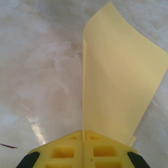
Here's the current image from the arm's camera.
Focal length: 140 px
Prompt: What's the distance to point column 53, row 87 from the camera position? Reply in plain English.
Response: The distance between the lens and point column 53, row 87 is 5.1 in.

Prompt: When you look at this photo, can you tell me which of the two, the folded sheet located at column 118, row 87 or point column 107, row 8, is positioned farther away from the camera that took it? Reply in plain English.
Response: Of the folded sheet located at column 118, row 87 and point column 107, row 8, the camera is farther from point column 107, row 8.

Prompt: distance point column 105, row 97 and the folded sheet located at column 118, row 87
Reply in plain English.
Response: The real-world distance between point column 105, row 97 and the folded sheet located at column 118, row 87 is approximately 0.8 in.

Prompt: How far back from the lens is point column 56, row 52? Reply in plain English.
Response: From the lens, point column 56, row 52 is about 6.0 in away.

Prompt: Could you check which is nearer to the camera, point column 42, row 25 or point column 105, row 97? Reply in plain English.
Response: Looking at point column 42, row 25 and point column 105, row 97, what sits nearer the lens is point column 105, row 97.

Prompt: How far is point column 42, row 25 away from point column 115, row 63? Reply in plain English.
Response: The distance of point column 42, row 25 from point column 115, row 63 is about 3.9 in.

